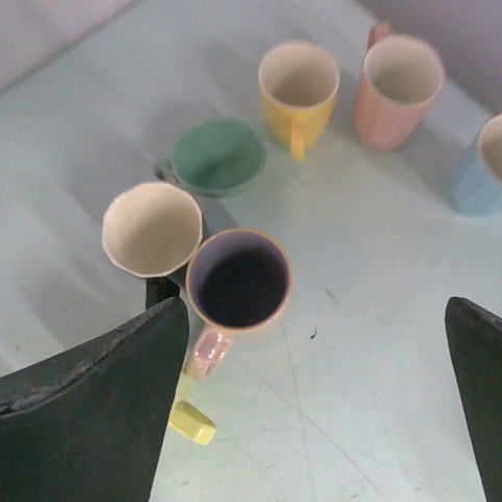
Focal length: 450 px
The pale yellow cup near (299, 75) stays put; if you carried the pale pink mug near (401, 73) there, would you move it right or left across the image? left
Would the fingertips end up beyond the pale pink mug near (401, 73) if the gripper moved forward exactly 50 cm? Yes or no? Yes
